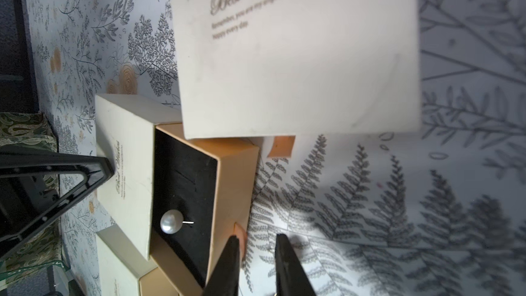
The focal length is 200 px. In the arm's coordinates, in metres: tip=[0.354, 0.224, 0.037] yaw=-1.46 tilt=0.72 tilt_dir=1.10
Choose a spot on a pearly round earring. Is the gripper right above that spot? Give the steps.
Pearly round earring: at (172, 221)
Where the gripper would land: (280, 224)
Offset right in the image ≈ -0.063 m
Offset up in the image ≈ -0.007 m
Image right, in the arm's axes = (cos(yaw), sin(yaw)) = (cos(-1.46), sin(-1.46)) = (0.111, -0.994)
Image up, in the arm's axes = (-sin(yaw), cos(yaw)) = (0.994, 0.111)
Move = offset right * image right + offset up * image up = -0.063 * (0.111, -0.994) + (-0.007) * (0.994, 0.111) = (-0.014, 0.062) m
New position = tip + move = (0.354, 0.224) + (-0.014, 0.062) = (0.340, 0.286) m
Distance to move = sqrt((-0.014)^2 + 0.062^2) = 0.064 m
Lined up (within 0.02 m)? 0.064 >= 0.02, so no
